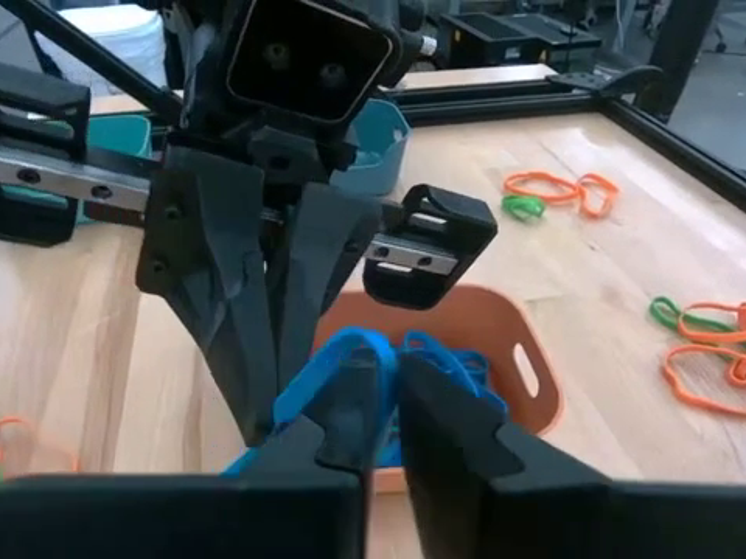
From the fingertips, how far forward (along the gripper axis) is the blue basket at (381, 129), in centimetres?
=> Approximately 44.3 cm.
